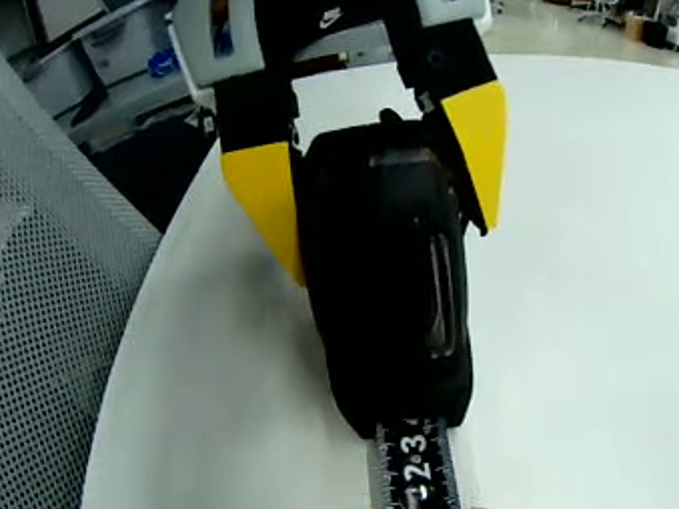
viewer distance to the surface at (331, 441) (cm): 14.2
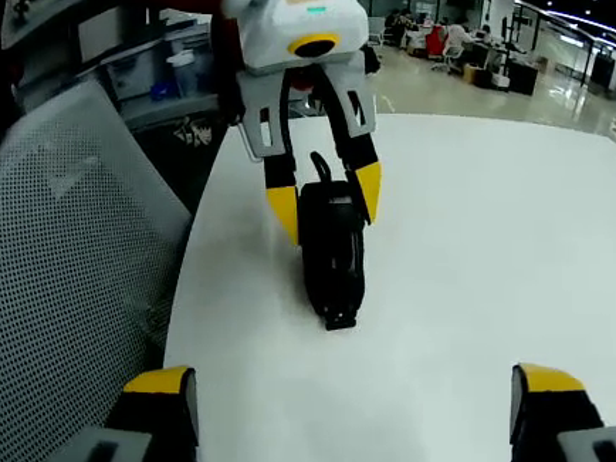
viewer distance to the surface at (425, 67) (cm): 406.7
